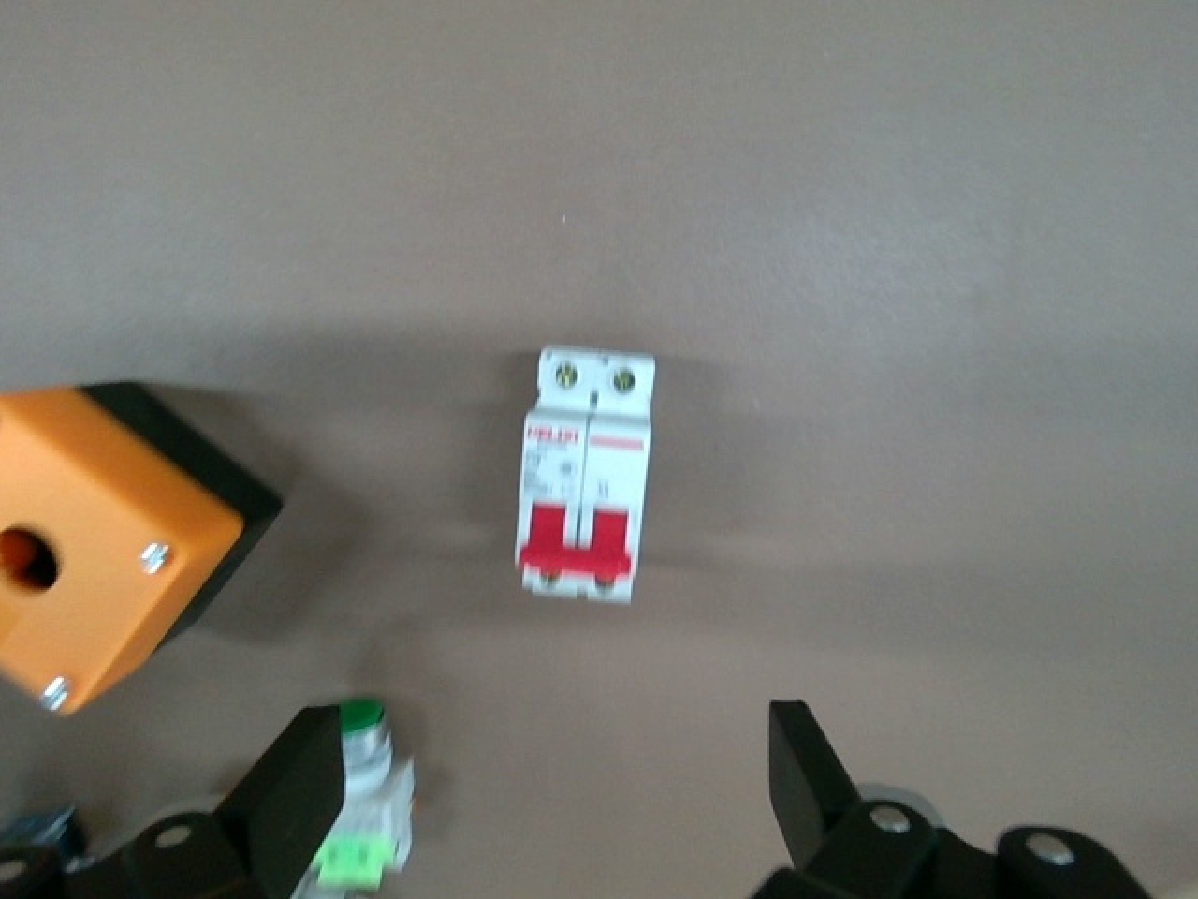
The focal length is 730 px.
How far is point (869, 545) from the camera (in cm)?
27.0
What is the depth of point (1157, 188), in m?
0.243
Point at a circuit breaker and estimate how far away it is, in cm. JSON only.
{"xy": [590, 474], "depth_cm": 20.5}
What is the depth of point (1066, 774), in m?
0.283
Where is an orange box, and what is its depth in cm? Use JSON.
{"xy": [103, 534], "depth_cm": 21.3}
